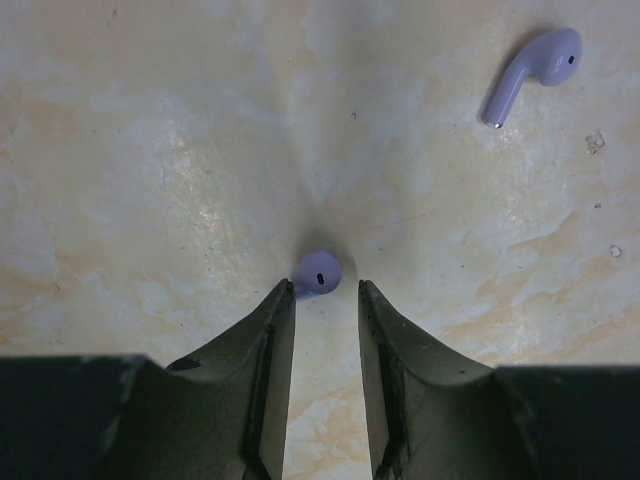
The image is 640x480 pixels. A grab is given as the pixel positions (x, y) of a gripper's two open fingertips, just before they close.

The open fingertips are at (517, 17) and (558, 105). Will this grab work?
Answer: Yes

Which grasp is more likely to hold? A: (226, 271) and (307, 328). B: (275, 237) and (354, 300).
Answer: B

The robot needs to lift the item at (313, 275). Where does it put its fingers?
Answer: [[271, 266], [369, 269]]

